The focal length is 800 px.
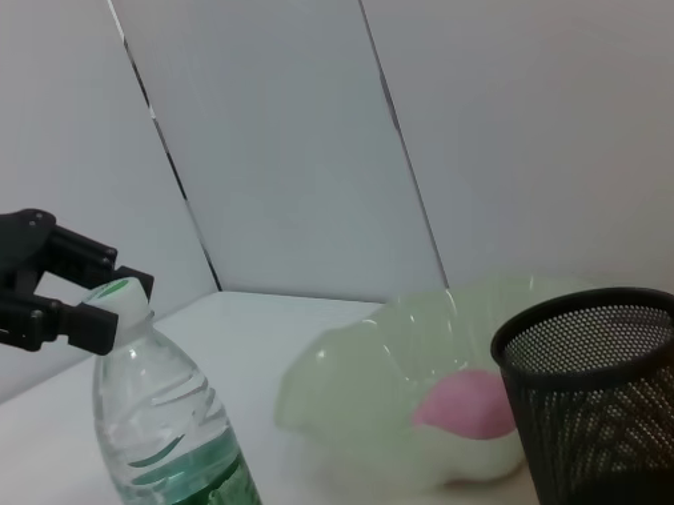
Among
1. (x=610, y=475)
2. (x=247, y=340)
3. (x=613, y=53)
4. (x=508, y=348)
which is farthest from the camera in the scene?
(x=247, y=340)

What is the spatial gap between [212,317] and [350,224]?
24.0cm

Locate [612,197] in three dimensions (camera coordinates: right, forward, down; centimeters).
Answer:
(19.3, 57.1, -3.8)

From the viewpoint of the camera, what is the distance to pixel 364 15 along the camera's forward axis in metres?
0.66

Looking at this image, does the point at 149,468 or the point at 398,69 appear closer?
the point at 149,468

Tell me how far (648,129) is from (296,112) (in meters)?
0.35

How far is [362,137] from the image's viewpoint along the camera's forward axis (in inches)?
28.54

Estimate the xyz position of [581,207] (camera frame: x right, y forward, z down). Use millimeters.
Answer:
(178, 592, -33)

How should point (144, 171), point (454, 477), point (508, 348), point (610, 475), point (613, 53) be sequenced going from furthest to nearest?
point (144, 171), point (613, 53), point (454, 477), point (508, 348), point (610, 475)

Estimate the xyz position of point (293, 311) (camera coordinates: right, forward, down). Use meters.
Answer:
(-0.046, 0.863, 0.063)

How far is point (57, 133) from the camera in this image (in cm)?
89.8

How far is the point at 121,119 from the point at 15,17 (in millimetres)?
155

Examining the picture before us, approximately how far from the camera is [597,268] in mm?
606

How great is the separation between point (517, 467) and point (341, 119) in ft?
1.24

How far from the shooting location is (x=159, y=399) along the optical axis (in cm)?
36.1

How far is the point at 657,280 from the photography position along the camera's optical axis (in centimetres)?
57.4

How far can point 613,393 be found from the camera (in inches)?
12.96

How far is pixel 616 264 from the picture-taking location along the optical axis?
0.59 meters

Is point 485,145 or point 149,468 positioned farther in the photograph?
point 485,145

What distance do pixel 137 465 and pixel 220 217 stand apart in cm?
62.2

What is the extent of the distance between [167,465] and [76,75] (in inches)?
26.12

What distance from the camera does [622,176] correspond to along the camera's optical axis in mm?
558
